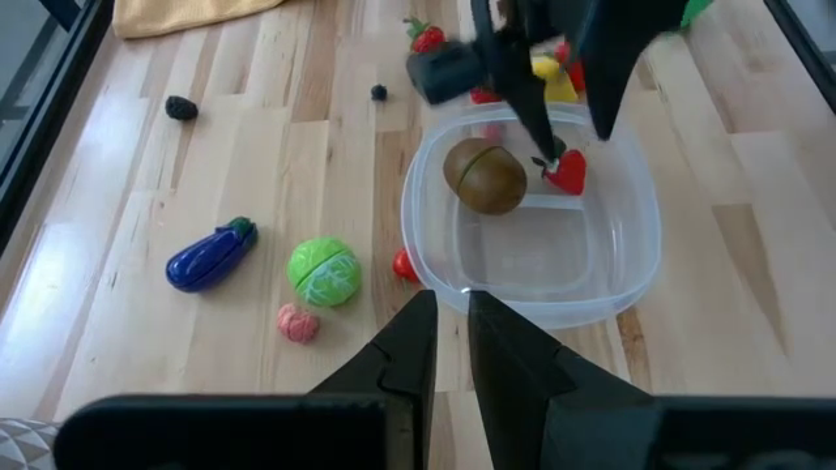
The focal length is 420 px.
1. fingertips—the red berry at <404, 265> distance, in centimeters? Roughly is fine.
About 21 centimeters.
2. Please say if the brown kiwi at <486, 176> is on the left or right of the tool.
Right.
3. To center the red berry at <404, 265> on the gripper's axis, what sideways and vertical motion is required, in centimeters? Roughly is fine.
Left 2 centimeters, down 7 centimeters.
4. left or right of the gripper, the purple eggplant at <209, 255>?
Left.
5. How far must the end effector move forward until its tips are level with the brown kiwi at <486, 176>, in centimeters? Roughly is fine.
About 22 centimeters.
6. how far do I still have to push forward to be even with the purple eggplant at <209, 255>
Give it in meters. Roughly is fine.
About 0.19 meters.
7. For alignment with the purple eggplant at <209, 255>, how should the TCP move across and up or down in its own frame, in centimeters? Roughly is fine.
Left 17 centimeters, down 6 centimeters.
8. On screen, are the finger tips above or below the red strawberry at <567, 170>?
Below.
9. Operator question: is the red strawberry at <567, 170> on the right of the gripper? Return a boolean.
True
